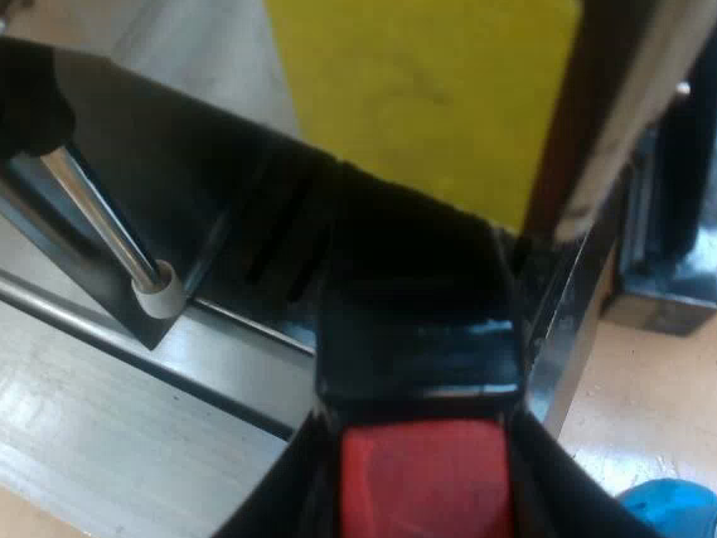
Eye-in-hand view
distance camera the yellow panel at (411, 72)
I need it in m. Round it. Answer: 0.06
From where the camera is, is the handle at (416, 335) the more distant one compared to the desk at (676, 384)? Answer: No.
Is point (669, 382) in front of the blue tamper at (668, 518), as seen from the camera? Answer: No.
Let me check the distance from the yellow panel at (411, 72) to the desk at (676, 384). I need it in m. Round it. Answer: 0.27
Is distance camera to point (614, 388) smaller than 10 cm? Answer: No.
